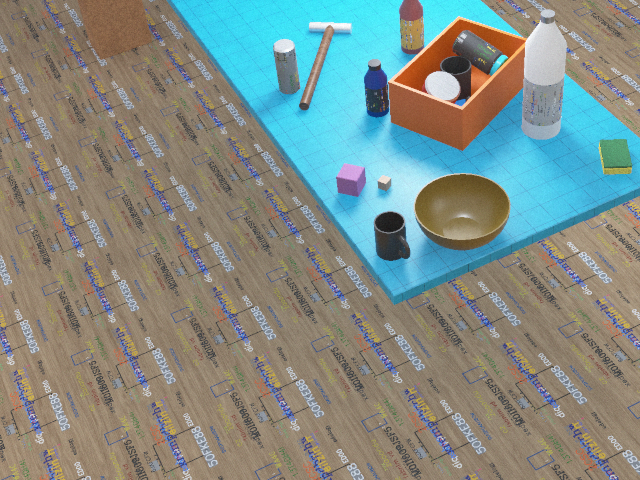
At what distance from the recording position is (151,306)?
348.3 cm

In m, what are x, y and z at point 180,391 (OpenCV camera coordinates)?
(-0.411, 0.447, 3.233)

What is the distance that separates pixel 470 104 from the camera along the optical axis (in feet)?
8.001

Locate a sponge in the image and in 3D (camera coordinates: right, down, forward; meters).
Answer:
(615,156), at (0.648, -0.183, 2.403)

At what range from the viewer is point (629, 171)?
238.9 cm

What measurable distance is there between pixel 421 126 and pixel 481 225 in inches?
13.16

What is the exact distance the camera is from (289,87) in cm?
268.9

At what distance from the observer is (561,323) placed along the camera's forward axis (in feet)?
10.743

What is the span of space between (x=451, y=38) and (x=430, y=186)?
511 millimetres

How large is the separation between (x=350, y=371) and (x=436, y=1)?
1.088 metres

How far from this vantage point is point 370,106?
2.599 m

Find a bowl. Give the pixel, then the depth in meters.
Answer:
(462, 210), 2.354 meters

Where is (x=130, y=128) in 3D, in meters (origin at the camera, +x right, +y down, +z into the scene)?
(-0.714, -0.420, 4.130)

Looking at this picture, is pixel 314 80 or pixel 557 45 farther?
pixel 314 80

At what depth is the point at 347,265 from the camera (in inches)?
138.81

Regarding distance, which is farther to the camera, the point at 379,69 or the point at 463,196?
the point at 379,69

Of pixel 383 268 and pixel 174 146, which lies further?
pixel 174 146

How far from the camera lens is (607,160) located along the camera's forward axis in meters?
2.396

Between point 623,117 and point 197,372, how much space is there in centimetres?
178.3
